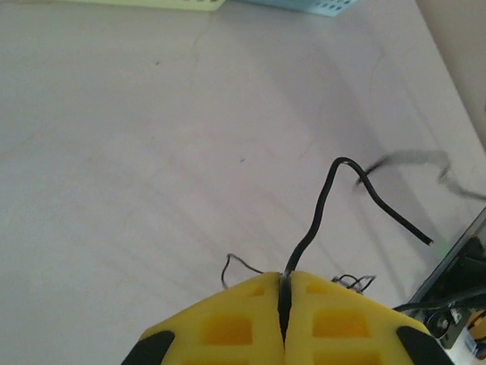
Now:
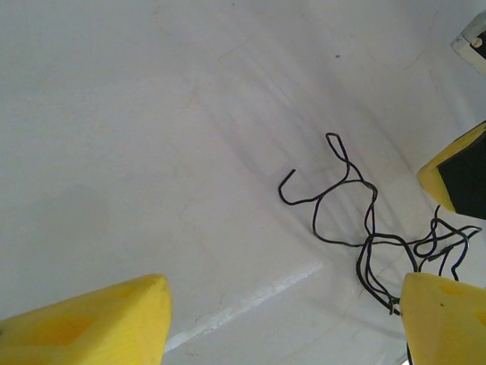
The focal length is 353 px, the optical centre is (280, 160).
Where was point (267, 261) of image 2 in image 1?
hidden
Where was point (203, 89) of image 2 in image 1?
[134, 211]
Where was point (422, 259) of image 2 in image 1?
hidden
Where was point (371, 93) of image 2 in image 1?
[273, 183]
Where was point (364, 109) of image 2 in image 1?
[270, 197]
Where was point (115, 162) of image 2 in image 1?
[66, 286]
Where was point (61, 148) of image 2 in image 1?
[18, 285]
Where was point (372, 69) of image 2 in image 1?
[272, 164]
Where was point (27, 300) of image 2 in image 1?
out of view
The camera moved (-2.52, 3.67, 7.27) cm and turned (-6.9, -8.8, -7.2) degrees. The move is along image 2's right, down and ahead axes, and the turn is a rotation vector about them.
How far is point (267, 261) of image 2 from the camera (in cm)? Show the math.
Match in image 1: hidden, so can't triangulate
Estimated depth ≈ 22.1 cm
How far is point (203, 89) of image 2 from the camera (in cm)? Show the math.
Match in image 1: (134, 211)
Lens distortion: small
Corrected for the turn = (134, 211) rotated by (6.9, 8.8, 7.2) degrees = (193, 152)
Parallax in y = 152 - 89 = 63 px
Pixels from centre = 152 - 160 = -8 px
Depth = (focal length * move down - pixels from centre * move ahead) / parallax = (353 * 3.67 - (-8) * 7.27) / 63 = (1295.51 - (-58.16)) / 63 = 1353.67 / 63 = 21.5 cm
